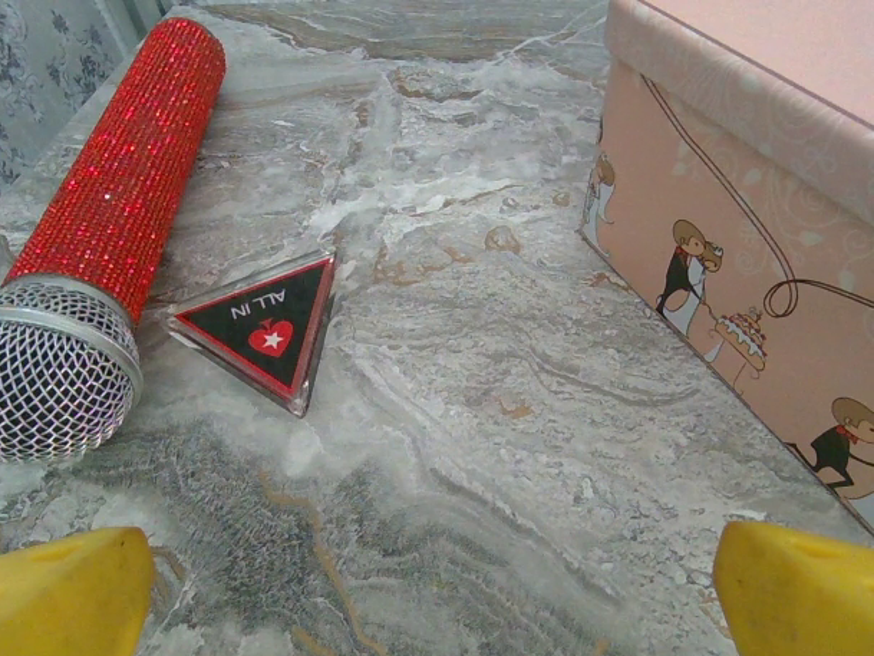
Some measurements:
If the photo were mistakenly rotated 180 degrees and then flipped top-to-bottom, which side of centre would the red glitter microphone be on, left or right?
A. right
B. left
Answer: A. right
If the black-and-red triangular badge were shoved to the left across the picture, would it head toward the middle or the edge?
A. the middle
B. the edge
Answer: B. the edge
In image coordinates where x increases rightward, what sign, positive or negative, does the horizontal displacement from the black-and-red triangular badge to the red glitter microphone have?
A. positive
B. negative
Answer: B. negative
